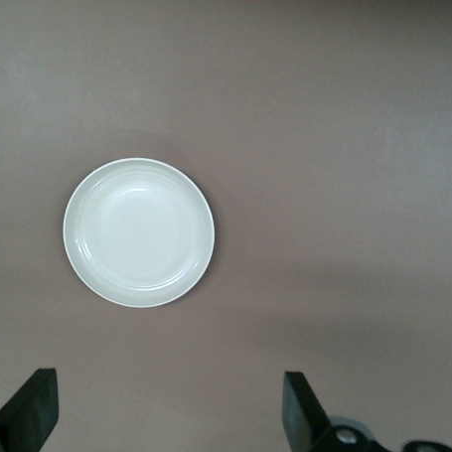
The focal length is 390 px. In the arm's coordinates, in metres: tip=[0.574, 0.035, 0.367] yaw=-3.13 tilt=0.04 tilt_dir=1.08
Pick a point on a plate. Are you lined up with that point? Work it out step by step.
Plate: at (138, 228)
Spot straight below the gripper: (194, 243)
Offset right in the image: about -0.076 m
Offset up in the image: about 0.021 m
Image right, in the arm's axes = (cos(yaw), sin(yaw)) = (cos(-3.13), sin(-3.13)) = (-1.000, -0.012)
Image up, in the arm's axes = (-sin(yaw), cos(yaw)) = (0.012, -1.000)
Move = offset right * image right + offset up * image up = -0.076 * (-1.000, -0.012) + 0.021 * (0.012, -1.000) = (0.076, -0.020) m
Goal = tip + move = (0.574, 0.035) + (0.076, -0.020) = (0.650, 0.015) m
Length of the move = sqrt(0.076^2 + (-0.020)^2) = 0.079 m
Lined up (within 0.02 m)? 0.079 >= 0.02, so no
